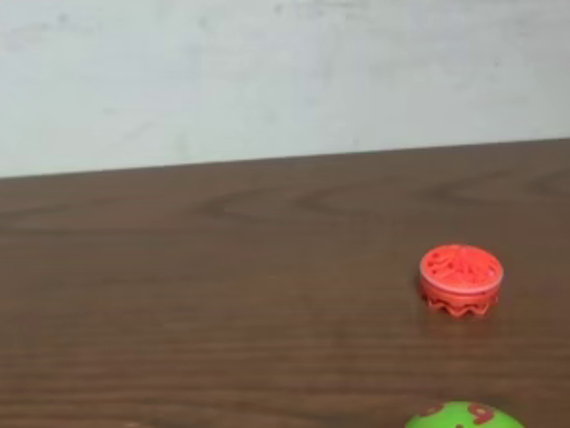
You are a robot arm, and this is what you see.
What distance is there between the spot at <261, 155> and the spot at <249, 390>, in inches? The distance is about 12.4 inches.
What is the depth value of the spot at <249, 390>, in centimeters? 33.7 centimeters from the camera.
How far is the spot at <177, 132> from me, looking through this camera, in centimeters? That's 59.5 centimeters.
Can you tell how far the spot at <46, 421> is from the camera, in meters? I'd estimate 0.323 meters.
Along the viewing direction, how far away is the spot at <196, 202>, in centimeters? Close to 53.9 centimeters.
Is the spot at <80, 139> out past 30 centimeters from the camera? Yes
